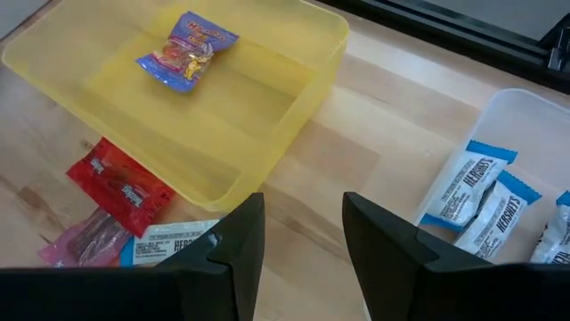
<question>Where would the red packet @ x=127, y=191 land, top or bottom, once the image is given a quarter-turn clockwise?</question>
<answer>top</answer>
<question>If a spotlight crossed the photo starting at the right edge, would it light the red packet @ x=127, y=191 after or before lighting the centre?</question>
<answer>after</answer>
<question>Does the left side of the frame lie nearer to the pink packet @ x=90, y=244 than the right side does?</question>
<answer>yes</answer>
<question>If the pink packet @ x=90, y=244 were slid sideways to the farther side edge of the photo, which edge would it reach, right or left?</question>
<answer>right</answer>
